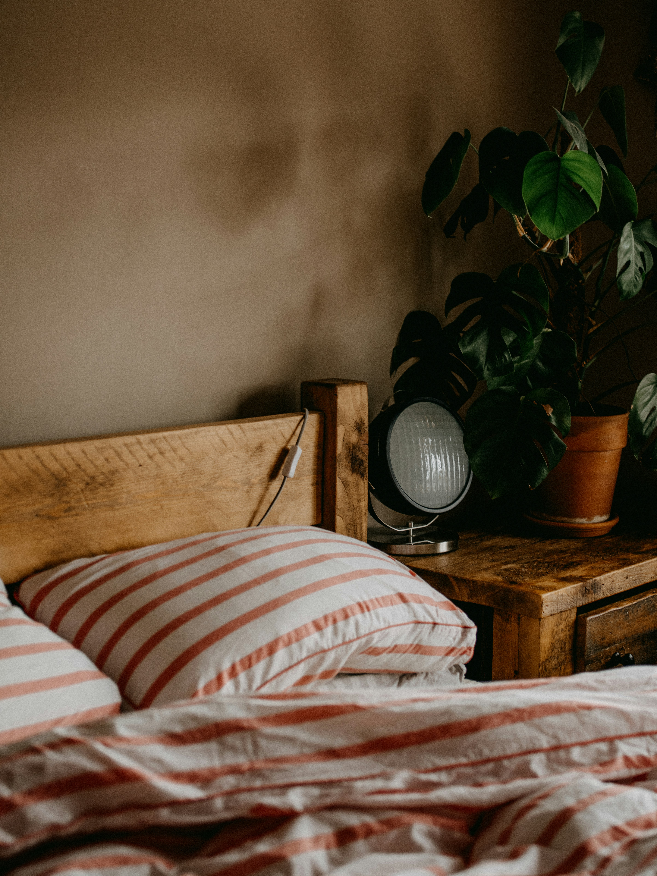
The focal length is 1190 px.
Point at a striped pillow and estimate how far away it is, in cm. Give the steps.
Pixel: (246, 614)
Edge pixels: (22, 604), (467, 617)
Size in pixels = sqrt((467 - 22)^2 + (617 - 604)^2) = 445 px
True size: about 61.6 cm
Depth = focal length * true size / size in pixels = 1190 * 61.6 / 445 = 164.7 cm
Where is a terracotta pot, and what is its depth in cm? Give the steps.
Pixel: (584, 471)
Edge pixels: (558, 521), (617, 408)
Size in pixels = sqrt((617 - 558)^2 + (521 - 408)^2) = 127 px
True size: about 23.7 cm
Depth = focal length * true size / size in pixels = 1190 * 23.7 / 127 = 222.1 cm
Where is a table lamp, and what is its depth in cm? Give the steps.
Pixel: (417, 474)
Edge pixels: (413, 554), (419, 399)
Size in pixels = sqrt((419 - 413)^2 + (554 - 399)^2) = 155 px
True size: about 27.5 cm
Depth = focal length * true size / size in pixels = 1190 * 27.5 / 155 = 211.1 cm
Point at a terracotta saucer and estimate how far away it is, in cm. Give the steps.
Pixel: (575, 527)
Edge pixels: (525, 519), (611, 529)
Size in pixels = sqrt((611 - 525)^2 + (529 - 519)^2) = 87 px
True size: about 16.4 cm
Depth = focal length * true size / size in pixels = 1190 * 16.4 / 87 = 224.3 cm
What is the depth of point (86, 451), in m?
1.768
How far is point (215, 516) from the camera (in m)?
1.904
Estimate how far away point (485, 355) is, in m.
1.976
